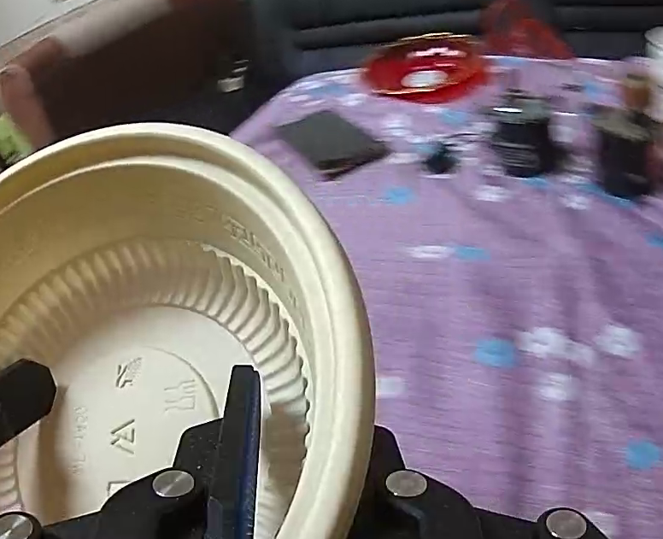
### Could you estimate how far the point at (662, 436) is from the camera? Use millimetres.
around 225 millimetres

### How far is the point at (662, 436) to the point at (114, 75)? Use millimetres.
around 1520 millimetres

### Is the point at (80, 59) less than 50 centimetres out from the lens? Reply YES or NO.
NO

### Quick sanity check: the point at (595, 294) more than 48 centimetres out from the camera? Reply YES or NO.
NO

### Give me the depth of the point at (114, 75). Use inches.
around 53.1 inches

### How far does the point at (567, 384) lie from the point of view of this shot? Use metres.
around 0.266 metres

